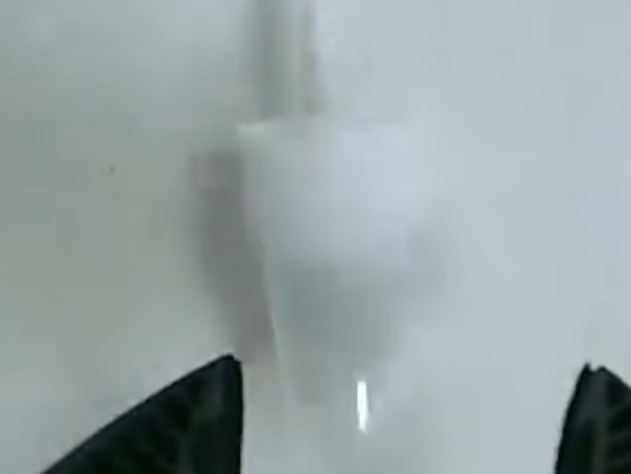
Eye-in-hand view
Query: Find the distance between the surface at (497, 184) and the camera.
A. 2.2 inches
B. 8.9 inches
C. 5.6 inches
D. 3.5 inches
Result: C
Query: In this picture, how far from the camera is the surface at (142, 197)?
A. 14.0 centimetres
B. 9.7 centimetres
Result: A
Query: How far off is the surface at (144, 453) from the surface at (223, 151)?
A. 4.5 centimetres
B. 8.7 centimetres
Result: A
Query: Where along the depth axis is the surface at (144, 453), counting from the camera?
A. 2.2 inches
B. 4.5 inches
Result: B
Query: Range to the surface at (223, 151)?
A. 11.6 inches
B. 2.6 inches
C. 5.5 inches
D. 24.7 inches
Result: C
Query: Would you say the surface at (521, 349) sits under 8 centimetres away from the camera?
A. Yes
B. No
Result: B
